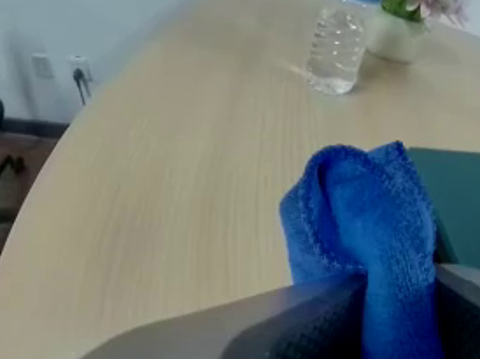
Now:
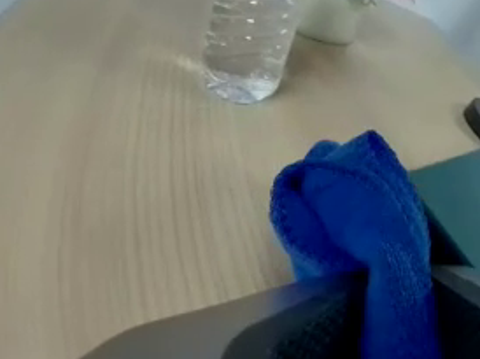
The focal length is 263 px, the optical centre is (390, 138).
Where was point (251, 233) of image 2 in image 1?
hidden
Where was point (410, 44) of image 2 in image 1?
[469, 64]
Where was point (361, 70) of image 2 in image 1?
[418, 82]
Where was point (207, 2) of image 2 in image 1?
[311, 30]
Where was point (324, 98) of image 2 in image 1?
[385, 98]
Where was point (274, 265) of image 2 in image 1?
hidden
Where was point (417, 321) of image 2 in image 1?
on the gripper
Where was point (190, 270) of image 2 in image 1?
[286, 169]
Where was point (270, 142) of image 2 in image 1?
[344, 118]
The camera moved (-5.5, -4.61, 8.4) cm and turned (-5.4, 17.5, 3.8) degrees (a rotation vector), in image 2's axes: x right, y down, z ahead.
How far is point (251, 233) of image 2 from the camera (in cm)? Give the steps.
In image 1: hidden, so can't triangulate
Depth by eye ≈ 12.9 cm
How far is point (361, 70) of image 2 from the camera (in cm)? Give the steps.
In image 1: (418, 82)
Lens distortion: small
With the camera's turn undone = (418, 82) rotated by (5.4, -17.5, -3.8) degrees = (332, 55)
Disparity in x = 332 - 361 = -29 px
Pixels from centre = 332 - 390 = -58 px
Depth = (focal length × move right - pixels from centre × move ahead) / disparity = (263 × (-5.5) - (-58) × 8.4) / (-29) = (-1446.5 - (-487.2)) / (-29) = -959.3 / (-29) = 33.1 cm
